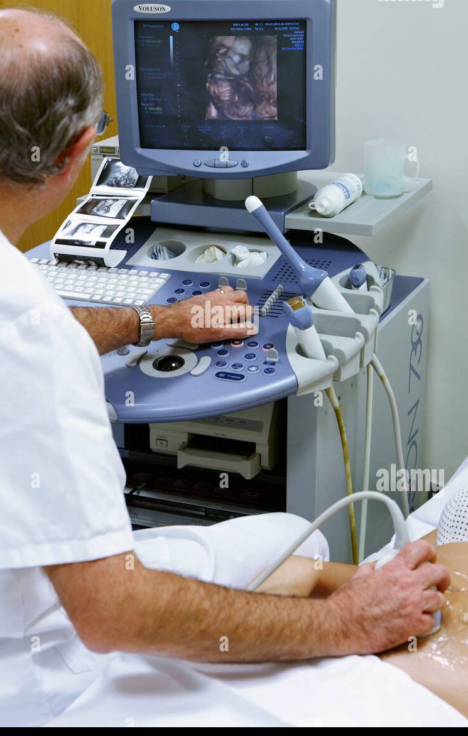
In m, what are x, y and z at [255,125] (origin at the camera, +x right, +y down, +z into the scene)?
(0.04, -0.47, 1.85)

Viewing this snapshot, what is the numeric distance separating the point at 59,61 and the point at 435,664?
825 mm

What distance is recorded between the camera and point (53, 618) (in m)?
1.12

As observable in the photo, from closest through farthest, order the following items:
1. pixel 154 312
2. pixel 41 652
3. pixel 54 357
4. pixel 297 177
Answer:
pixel 54 357, pixel 41 652, pixel 154 312, pixel 297 177

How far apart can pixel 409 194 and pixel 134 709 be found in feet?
4.44

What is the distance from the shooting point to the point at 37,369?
929mm

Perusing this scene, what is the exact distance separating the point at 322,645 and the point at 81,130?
648 millimetres

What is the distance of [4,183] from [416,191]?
1278 mm

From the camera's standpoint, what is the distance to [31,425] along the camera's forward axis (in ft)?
3.05

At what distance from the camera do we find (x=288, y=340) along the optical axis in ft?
5.24

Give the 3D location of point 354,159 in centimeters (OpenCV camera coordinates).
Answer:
(30, -52, 236)

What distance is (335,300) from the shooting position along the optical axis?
1675mm

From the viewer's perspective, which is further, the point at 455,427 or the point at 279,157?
the point at 455,427

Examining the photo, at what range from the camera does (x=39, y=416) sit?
36.6 inches

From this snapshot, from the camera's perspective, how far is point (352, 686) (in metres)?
1.09

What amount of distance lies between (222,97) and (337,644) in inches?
43.8

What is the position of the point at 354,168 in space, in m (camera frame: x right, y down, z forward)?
(0.30, -0.50, 2.37)

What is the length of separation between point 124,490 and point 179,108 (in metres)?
0.76

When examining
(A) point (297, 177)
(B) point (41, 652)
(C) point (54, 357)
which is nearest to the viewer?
(C) point (54, 357)

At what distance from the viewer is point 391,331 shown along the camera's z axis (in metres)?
2.00

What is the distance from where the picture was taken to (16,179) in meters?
1.02

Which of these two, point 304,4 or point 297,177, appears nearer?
point 304,4

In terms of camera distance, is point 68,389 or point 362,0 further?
point 362,0
